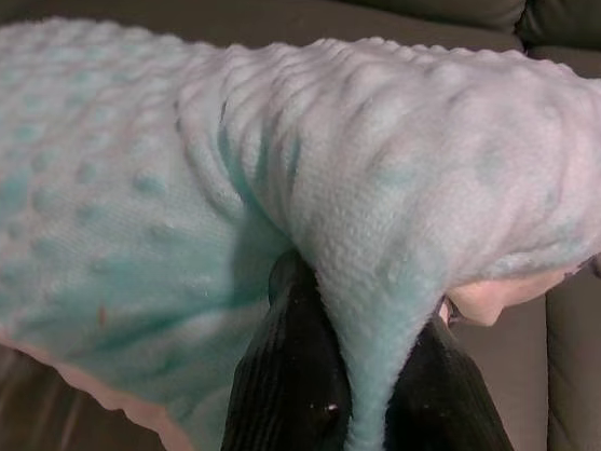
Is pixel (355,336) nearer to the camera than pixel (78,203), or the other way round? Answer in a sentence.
Between pixel (78,203) and pixel (355,336), the one that comes first in depth is pixel (355,336).

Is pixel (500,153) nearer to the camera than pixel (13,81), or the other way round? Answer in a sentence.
Between pixel (13,81) and pixel (500,153), the one that comes first in depth is pixel (500,153).

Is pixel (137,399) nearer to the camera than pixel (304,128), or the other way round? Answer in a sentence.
Between pixel (304,128) and pixel (137,399), the one that comes first in depth is pixel (304,128).

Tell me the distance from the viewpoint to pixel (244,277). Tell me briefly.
The scene depth at pixel (244,277) is 0.110 m.

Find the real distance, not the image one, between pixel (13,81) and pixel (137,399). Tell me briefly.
Pixel (13,81) and pixel (137,399) are 0.111 m apart.

